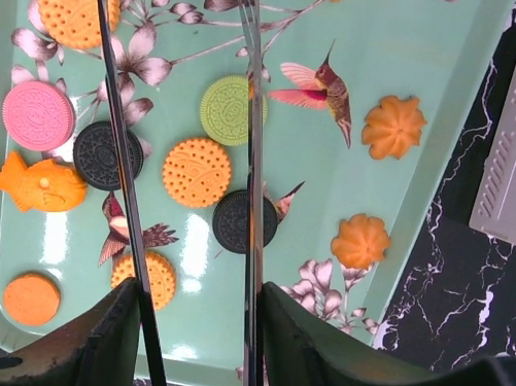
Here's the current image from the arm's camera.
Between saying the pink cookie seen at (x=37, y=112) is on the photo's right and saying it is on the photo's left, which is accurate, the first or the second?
the second

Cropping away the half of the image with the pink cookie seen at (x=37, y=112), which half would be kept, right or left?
right

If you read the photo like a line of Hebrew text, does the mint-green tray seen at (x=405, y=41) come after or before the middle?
before

